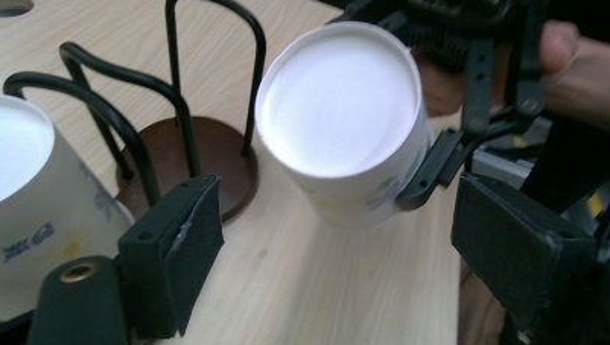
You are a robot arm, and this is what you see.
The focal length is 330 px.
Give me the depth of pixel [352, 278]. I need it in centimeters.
24.3 centimeters.
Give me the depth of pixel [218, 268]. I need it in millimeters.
About 229 millimeters.
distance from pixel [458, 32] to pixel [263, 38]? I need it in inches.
I get 4.2 inches.
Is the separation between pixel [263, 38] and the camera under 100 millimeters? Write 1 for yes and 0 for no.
0
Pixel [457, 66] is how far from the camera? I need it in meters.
Somewhere near 0.172 meters.
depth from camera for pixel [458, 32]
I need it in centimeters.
16.3 centimeters from the camera.
